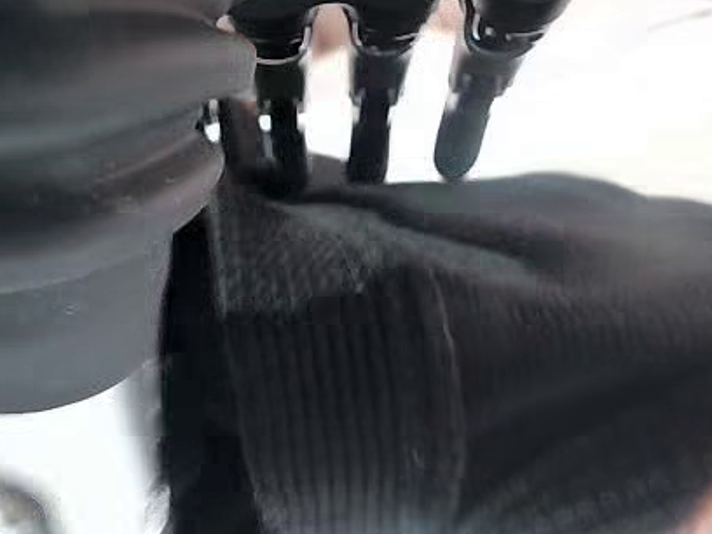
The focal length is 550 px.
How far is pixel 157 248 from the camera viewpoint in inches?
2.38

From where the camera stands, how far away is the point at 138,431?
0.298ft

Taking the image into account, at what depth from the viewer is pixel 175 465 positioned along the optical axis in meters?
0.10

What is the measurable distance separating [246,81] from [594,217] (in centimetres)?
7.2

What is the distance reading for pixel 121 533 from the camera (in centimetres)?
10.1

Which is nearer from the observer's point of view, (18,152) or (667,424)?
(18,152)

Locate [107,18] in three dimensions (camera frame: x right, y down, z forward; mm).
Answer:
(-20, -19, 43)

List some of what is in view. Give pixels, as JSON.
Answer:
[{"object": "dark garment", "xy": [540, 351]}]

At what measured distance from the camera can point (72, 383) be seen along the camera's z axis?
77 mm

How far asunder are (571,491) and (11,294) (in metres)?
0.07

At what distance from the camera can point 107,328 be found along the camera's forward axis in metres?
0.07

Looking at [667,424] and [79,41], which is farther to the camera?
[667,424]

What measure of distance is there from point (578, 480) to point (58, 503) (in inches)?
3.41

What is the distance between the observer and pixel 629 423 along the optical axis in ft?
0.25

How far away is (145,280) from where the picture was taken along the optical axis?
2.40 inches

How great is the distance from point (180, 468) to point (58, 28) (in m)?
0.08

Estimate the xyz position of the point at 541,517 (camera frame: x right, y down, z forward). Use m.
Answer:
(0.024, 0.033, 0.073)
